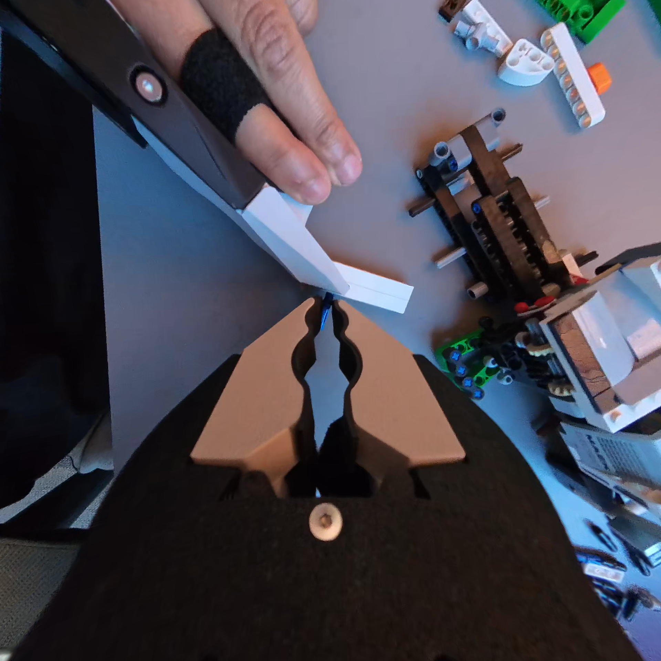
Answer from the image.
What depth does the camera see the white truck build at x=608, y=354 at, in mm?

103 mm

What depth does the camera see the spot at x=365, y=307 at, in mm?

162 mm

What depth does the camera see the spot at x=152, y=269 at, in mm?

161 mm

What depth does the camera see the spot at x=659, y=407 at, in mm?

107 mm

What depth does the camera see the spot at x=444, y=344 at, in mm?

164 mm

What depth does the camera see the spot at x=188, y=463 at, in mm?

63 mm

